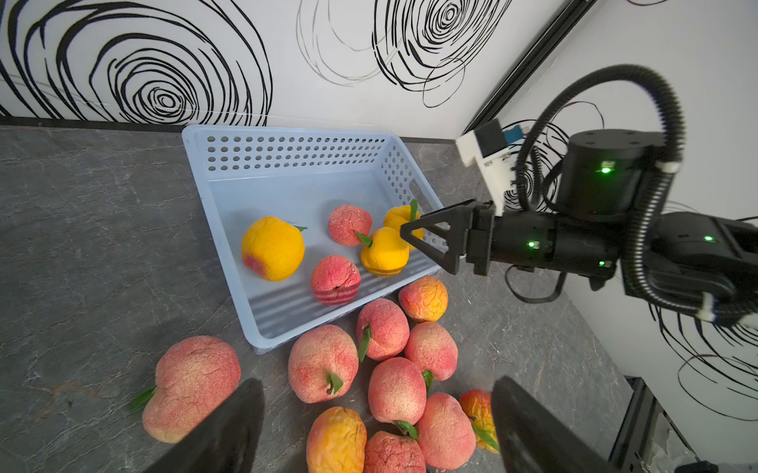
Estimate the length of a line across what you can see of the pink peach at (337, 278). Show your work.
True size ≈ 6.0 cm
Edge pixels: (311, 287), (358, 272)
Size in the image = sqrt((358 - 311)^2 + (287 - 272)^2) = 49 px
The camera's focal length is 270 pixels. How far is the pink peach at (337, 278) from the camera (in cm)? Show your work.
Distance = focal length * true size / size in the image = 270 * 6.0 / 49 = 33.1 cm
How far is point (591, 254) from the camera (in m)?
0.245
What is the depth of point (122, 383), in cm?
23.8
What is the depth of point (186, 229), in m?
0.326
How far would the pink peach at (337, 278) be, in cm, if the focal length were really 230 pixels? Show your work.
Distance = focal length * true size / size in the image = 230 * 6.0 / 49 = 28.2 cm
